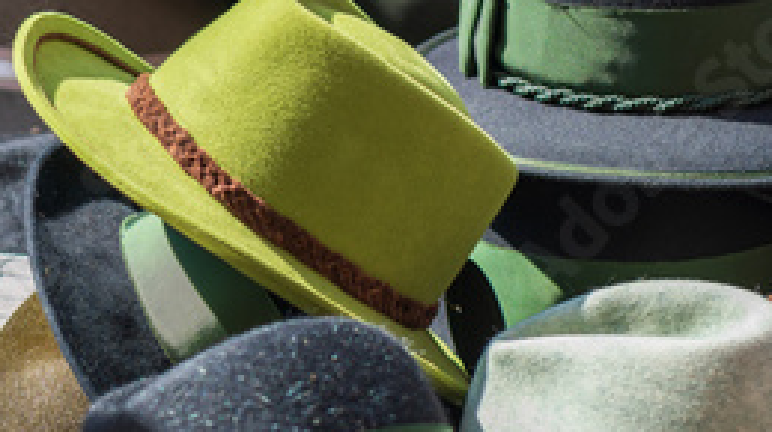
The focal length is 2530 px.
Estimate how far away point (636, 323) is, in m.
1.323
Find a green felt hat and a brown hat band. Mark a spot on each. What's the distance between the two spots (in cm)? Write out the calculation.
Green felt hat: pixel (290, 153), depth ≈ 134.1 cm
Brown hat band: pixel (269, 216), depth ≈ 132.8 cm
Gap across the image ≈ 3.4 cm
Depth gap = 134.1 - 132.8 = 1.3 cm
Total distance = √(gap across the image² + depth gap²) = √(3.4² + 1.3²) = 3.6 cm
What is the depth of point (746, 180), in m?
1.399
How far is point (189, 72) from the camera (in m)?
1.407
